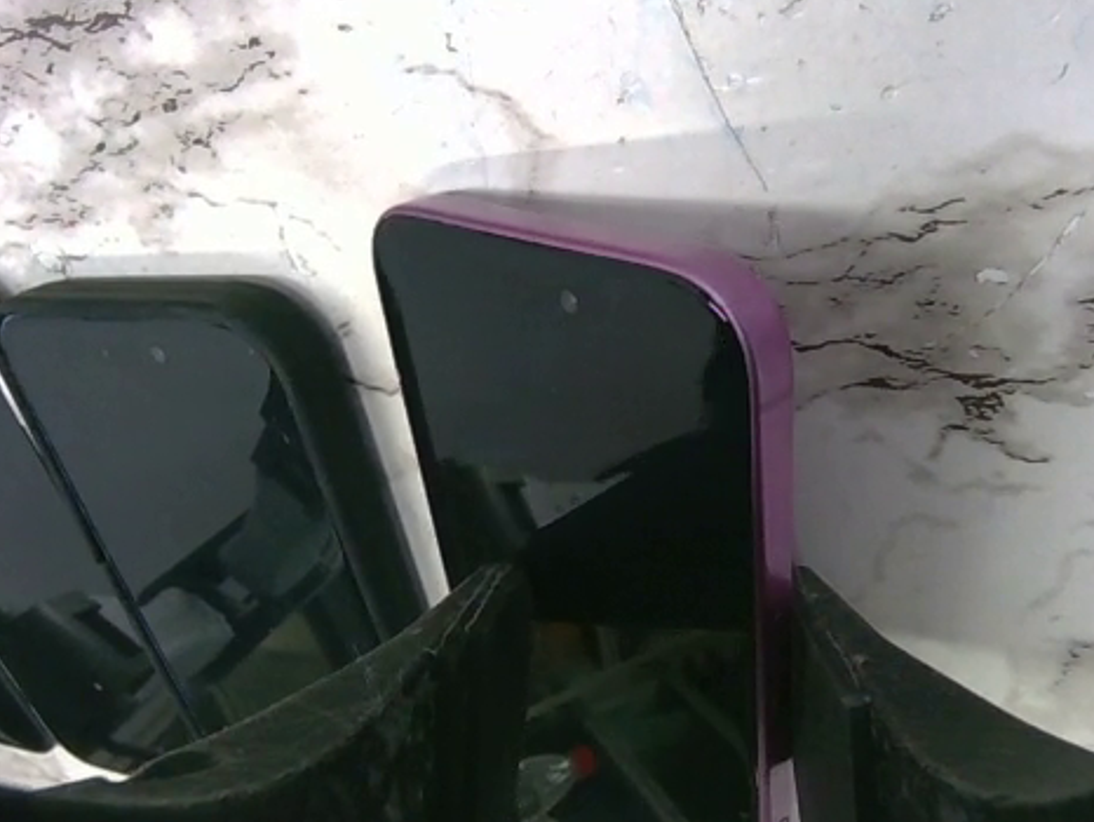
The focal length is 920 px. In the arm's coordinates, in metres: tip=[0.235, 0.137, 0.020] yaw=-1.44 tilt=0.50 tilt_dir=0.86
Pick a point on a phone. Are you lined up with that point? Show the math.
Phone: at (599, 463)
Going straight down, the gripper lands at: (651, 590)
Error right in the picture ≈ -0.005 m
Error up in the picture ≈ 0.026 m
Picture right, in the arm's axes = (cos(yaw), sin(yaw)) = (cos(-1.44), sin(-1.44)) = (0.130, -0.991)
Picture up, in the arm's axes = (-sin(yaw), cos(yaw)) = (0.991, 0.130)
Move = error right · picture right + error up · picture up = -0.005 · (0.130, -0.991) + 0.026 · (0.991, 0.130) = (0.025, 0.008) m
New position = tip + move = (0.235, 0.137) + (0.025, 0.008) = (0.260, 0.145) m
Length of the move = √(0.025² + 0.008²) = 0.026 m
Lined up (within 0.02 m)? 0.026 ≥ 0.02, so no
